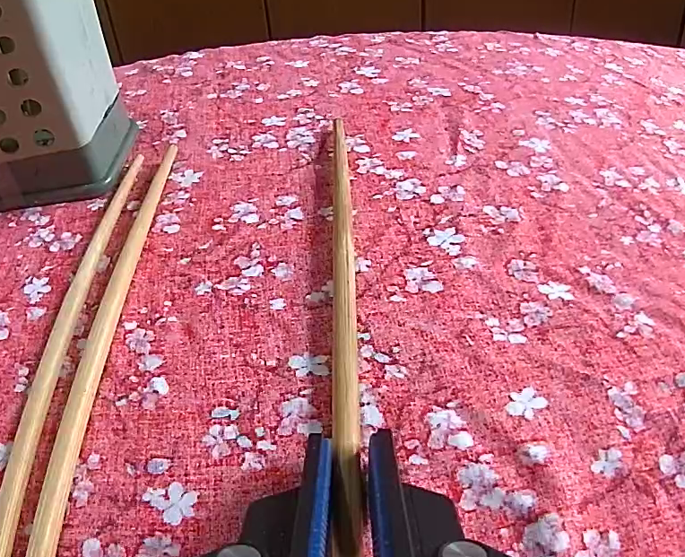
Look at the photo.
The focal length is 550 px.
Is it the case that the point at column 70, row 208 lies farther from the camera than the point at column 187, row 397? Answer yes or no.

yes

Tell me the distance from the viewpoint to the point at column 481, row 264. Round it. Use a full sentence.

Measured from the camera, the point at column 481, row 264 is 17 cm away.

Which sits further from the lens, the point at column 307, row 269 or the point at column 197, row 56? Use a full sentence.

Depth comparison of the point at column 197, row 56 and the point at column 307, row 269: the farther is the point at column 197, row 56.

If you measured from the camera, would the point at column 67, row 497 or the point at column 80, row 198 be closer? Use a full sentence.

Of the point at column 80, row 198 and the point at column 67, row 497, the one nearer the lens is the point at column 67, row 497.

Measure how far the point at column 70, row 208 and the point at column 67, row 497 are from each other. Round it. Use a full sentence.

The 3D distance between the point at column 70, row 208 and the point at column 67, row 497 comes to 13 cm.

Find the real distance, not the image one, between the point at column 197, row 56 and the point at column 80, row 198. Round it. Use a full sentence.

As the crow flies, the point at column 197, row 56 to the point at column 80, row 198 is 13 cm.

